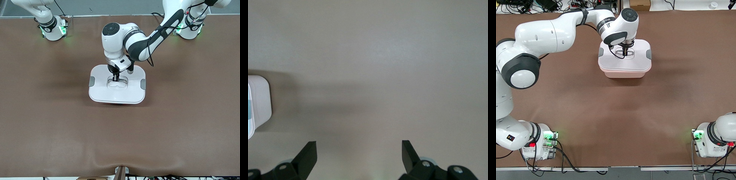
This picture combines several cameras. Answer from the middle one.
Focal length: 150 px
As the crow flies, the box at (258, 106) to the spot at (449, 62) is 71 cm.
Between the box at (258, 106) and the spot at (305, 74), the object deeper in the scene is the spot at (305, 74).
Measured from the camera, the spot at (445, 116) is 60 cm away.
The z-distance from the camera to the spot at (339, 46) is 55 cm.
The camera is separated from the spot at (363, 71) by 57 cm.
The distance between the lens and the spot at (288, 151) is 63 cm.
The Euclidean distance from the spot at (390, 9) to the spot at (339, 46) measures 24 cm.
